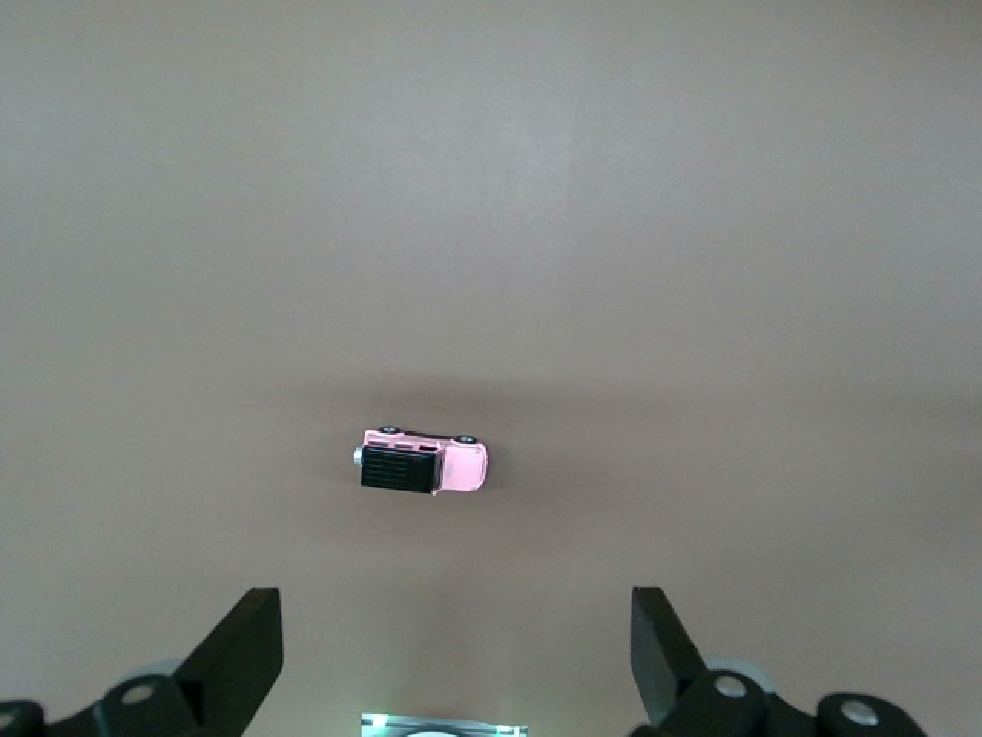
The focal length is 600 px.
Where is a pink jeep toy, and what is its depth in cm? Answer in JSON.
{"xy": [396, 459], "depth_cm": 57.5}
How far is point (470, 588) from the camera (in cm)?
66.1
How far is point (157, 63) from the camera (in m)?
0.553
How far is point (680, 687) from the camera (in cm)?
11.4
